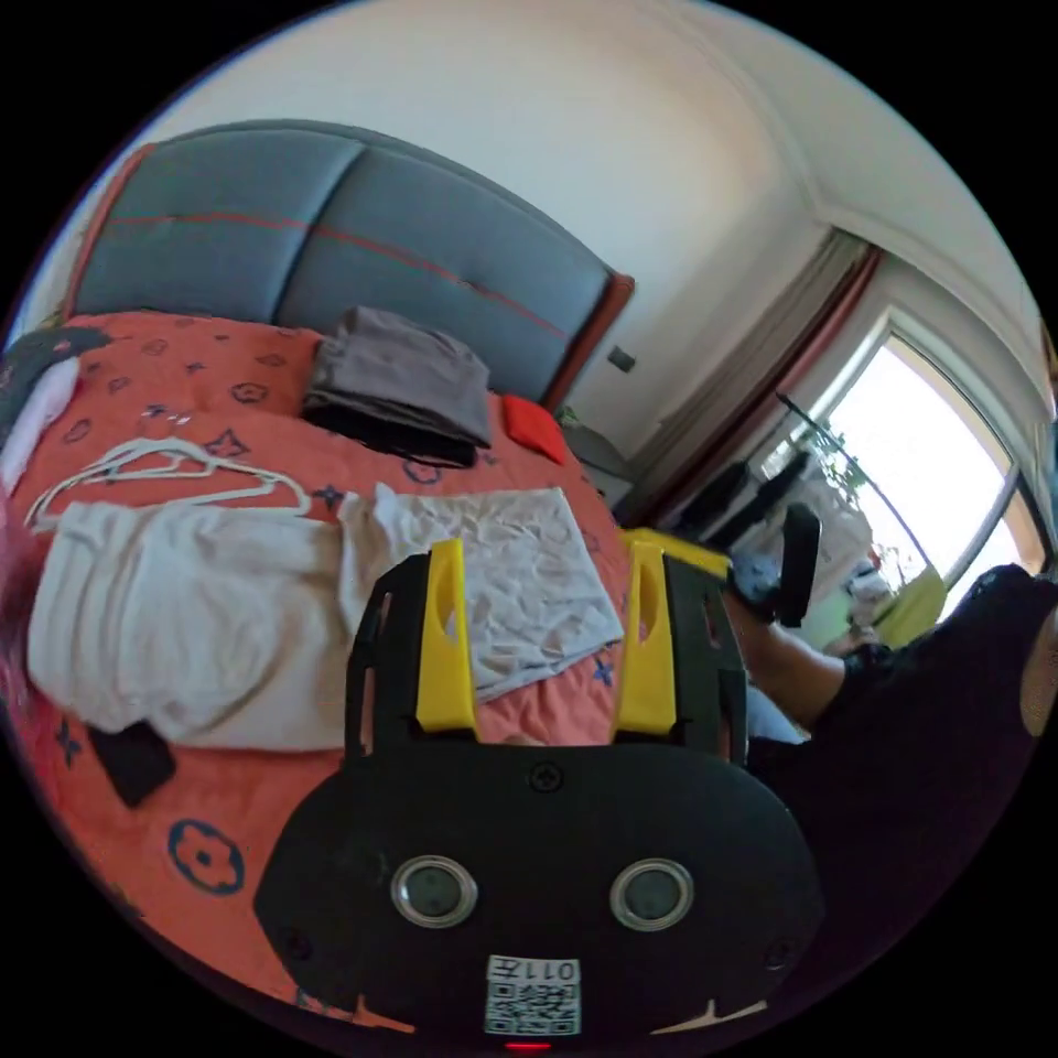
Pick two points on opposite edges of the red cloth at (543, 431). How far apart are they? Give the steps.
Real size ≈ 19.7 cm
Opposite edges: (504, 411), (565, 443)
Size in pixels = √((565 - 504)² + (443 - 411)²) = 69 px
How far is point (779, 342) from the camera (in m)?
1.033
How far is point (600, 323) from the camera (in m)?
0.875
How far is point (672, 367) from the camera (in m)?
1.338
